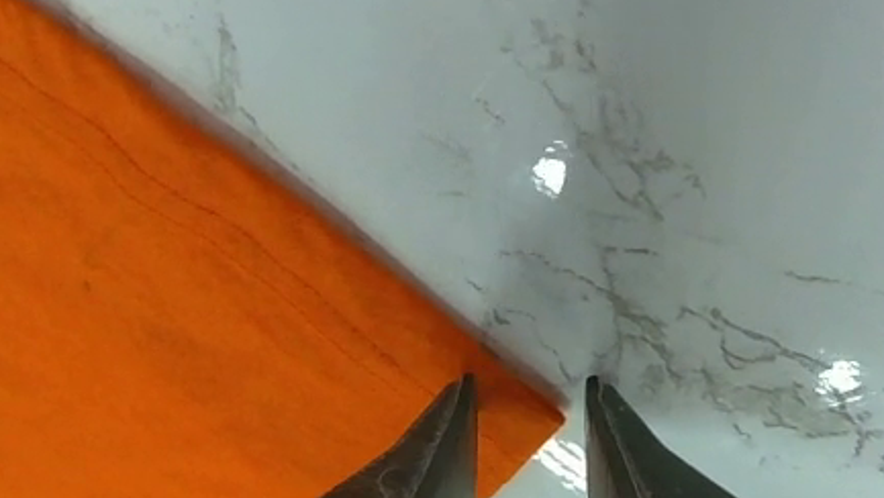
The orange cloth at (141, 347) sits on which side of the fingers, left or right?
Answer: left
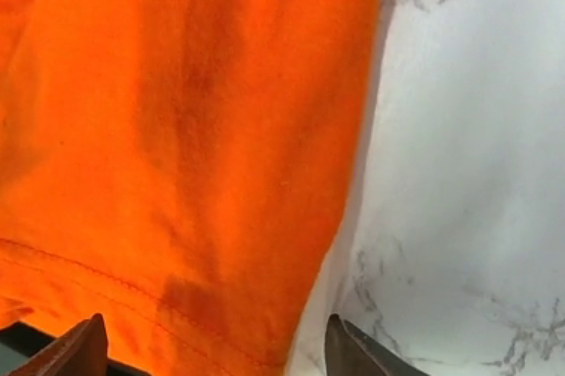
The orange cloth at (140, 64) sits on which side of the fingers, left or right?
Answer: left
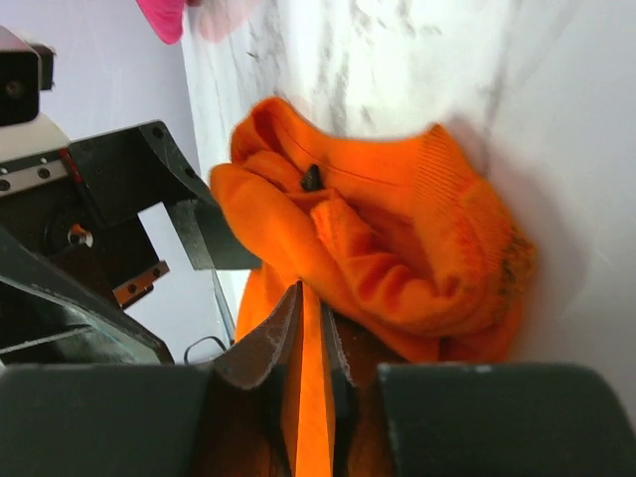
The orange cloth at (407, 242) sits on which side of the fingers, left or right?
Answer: right
